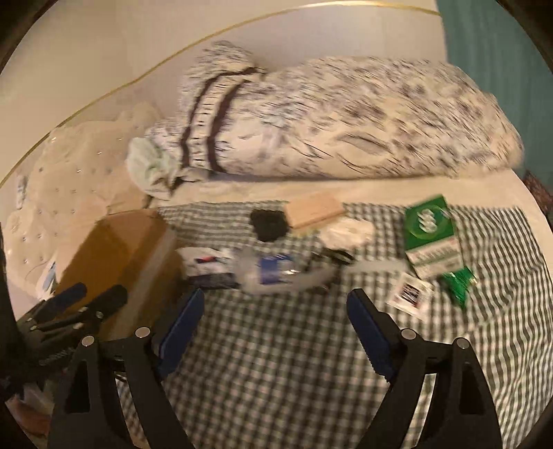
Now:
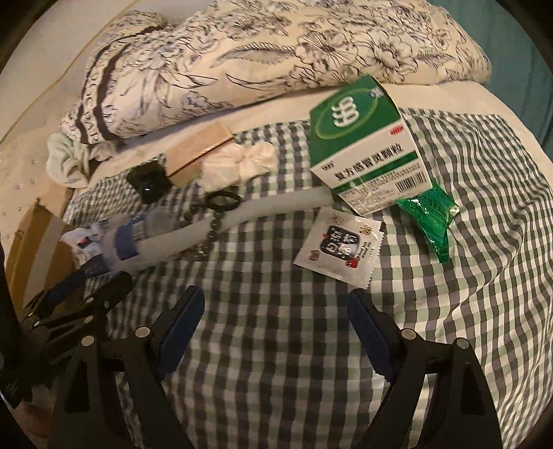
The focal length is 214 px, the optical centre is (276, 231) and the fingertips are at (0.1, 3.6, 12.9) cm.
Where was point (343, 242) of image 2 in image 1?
[411, 293]
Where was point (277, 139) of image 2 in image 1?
[371, 217]
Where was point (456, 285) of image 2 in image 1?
[467, 321]
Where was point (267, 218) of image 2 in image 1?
[367, 274]
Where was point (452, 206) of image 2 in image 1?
[472, 278]
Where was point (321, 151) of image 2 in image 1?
[411, 242]
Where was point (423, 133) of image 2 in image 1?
[463, 228]
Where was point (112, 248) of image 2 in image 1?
[253, 274]
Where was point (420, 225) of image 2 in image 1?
[452, 287]
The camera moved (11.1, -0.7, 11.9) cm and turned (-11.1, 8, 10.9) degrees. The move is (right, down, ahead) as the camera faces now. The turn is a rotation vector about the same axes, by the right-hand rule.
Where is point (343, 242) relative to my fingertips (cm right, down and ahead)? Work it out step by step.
Same point in image 1: (411, 293)
Lens distortion: too large to triangulate
Depth by eye ≈ 17.4 cm
Right of the camera ≈ 5.6 cm
Down from the camera ≈ 1.0 cm
Offset = (right, down, depth) − fingertips = (5.6, 1.0, 17.4) − (0.1, 3.6, 12.9) = (5.5, -2.6, 4.5) cm
Between the fingers? no
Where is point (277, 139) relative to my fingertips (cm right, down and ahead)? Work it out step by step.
Same point in image 1: (371, 217)
Lens distortion: too large to triangulate
Depth by eye ≈ 26.7 cm
Right of the camera ≈ 0.1 cm
Down from the camera ≈ -12.3 cm
Offset = (right, down, depth) − fingertips = (0.1, -12.3, 26.7) − (0.1, 3.6, 12.9) = (0.0, -15.9, 13.8) cm
Between the fingers? no
